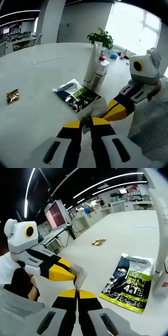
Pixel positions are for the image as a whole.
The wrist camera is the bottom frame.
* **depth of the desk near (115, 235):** 37.7 cm.
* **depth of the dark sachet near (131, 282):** 14.4 cm.
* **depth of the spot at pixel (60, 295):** 7.7 cm.
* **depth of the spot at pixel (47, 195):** 38.0 cm.
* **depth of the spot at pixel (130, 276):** 15.6 cm.
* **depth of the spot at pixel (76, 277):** 13.0 cm.
